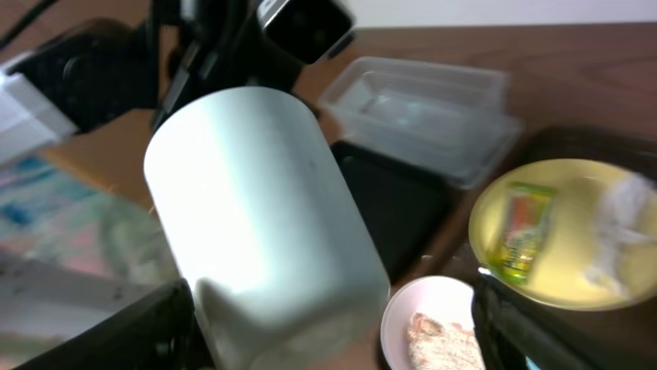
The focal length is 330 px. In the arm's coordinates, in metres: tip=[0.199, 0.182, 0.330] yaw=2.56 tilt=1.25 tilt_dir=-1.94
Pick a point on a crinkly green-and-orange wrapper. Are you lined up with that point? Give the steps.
Crinkly green-and-orange wrapper: at (530, 201)
Going straight down, the gripper lands at: (324, 305)
Gap right in the picture ≈ 0.096 m
Gap up in the picture ≈ 0.226 m
Picture right, in the arm's axes = (cos(yaw), sin(yaw)) = (cos(2.56), sin(2.56)) = (-0.836, 0.549)
Picture up, in the arm's axes = (-sin(yaw), cos(yaw)) = (-0.549, -0.836)
Move = gap right * picture right + gap up * picture up = 0.096 * (-0.836, 0.549) + 0.226 * (-0.549, -0.836) = (-0.204, -0.136) m
Target = tip + move = (0.199, 0.182) + (-0.204, -0.136) = (-0.005, 0.046) m
Distance to move = sqrt((-0.204)^2 + (-0.136)^2) = 0.245 m
Lined up (within 0.02 m)? 0.245 >= 0.02, so no
